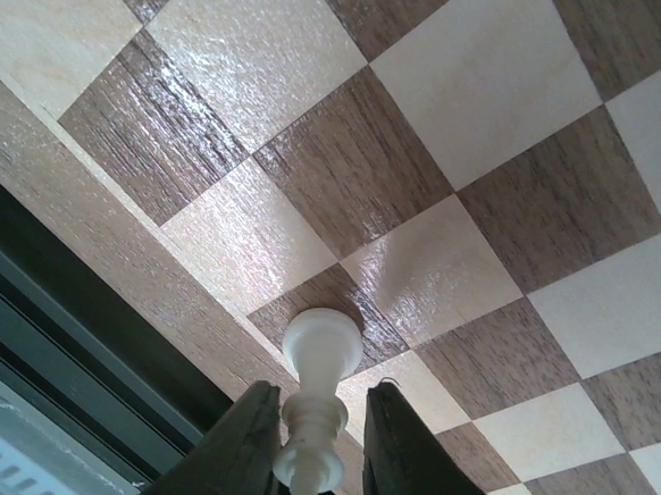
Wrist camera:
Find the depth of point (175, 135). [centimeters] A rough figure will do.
9 cm

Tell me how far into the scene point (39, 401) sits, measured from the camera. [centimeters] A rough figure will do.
18 cm

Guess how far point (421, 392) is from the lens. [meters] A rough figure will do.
0.12 m

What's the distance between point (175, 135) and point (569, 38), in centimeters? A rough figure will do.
8 cm

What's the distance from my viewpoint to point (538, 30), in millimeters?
75 mm

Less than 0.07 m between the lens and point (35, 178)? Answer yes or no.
No

